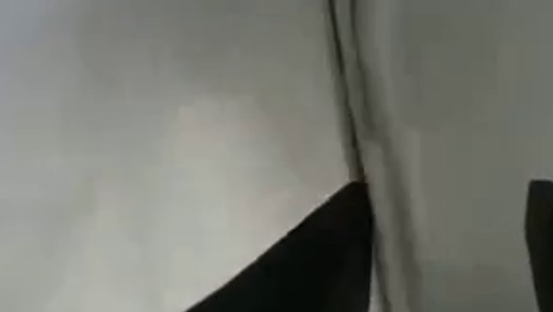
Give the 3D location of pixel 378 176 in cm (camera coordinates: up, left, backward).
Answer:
(-0.6, -3.3, -19.9)

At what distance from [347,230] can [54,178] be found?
130 millimetres

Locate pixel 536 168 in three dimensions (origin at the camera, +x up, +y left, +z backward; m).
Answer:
(-0.005, -0.088, -0.204)

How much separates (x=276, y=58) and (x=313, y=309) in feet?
0.417

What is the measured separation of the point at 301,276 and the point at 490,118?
0.146 meters

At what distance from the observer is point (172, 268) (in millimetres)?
207

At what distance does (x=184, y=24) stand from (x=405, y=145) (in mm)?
76

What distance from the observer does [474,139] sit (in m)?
0.201

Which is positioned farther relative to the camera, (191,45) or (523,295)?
(523,295)

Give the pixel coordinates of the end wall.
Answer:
[380, 230]

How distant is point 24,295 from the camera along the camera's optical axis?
0.207 metres

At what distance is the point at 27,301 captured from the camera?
20.8cm

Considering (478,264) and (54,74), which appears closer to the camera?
(54,74)

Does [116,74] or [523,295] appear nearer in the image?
[116,74]

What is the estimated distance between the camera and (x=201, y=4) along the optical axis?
0.180m

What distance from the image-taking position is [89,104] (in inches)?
7.40

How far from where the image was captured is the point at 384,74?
0.630ft

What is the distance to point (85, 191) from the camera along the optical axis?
0.648 ft
